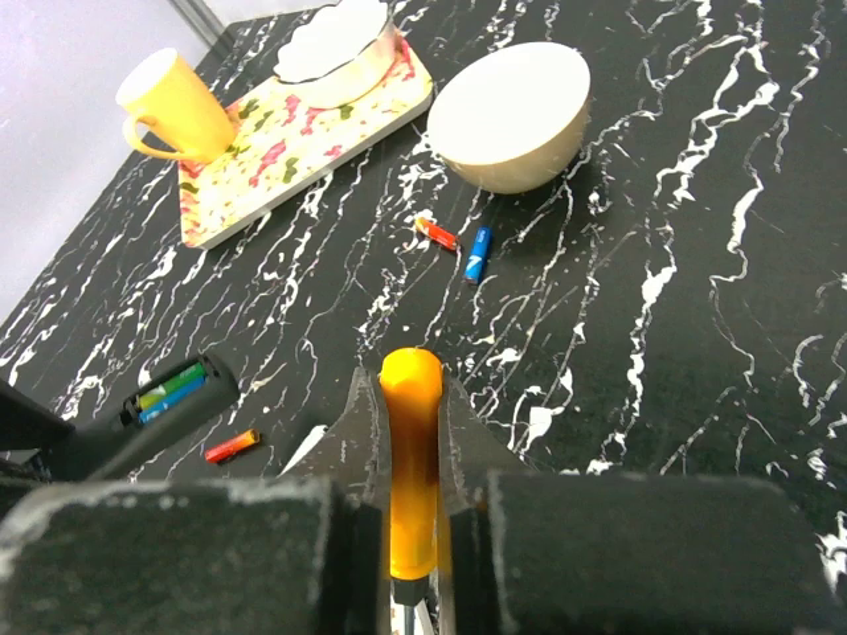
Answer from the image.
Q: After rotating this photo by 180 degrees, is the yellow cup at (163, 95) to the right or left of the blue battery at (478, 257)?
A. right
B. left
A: A.
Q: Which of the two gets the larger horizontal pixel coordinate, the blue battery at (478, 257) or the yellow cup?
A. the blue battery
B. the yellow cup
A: A.
